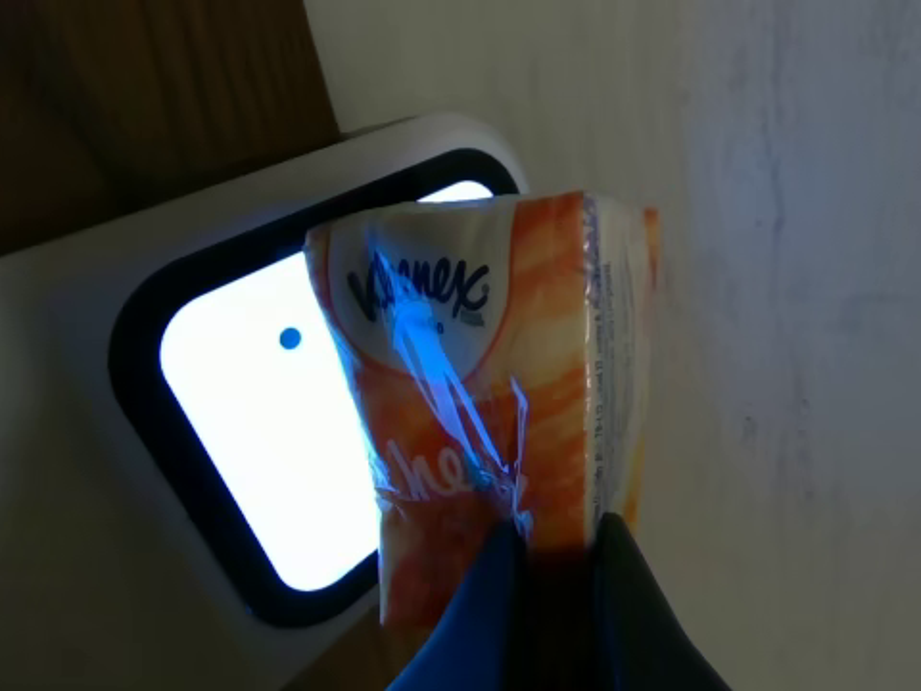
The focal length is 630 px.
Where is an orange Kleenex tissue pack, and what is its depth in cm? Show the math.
Location: (486, 296)
Endpoints: (474, 202), (549, 557)
Size in pixels = √((549 - 474)² + (557 - 202)²) = 363 px
Actual size ≈ 4.9 cm
Distance = focal length · actual size / size in pixels = 630 · 4.9 / 363 = 8.5 cm
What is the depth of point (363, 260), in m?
0.09
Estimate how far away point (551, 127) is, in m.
0.19
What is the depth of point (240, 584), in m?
0.11
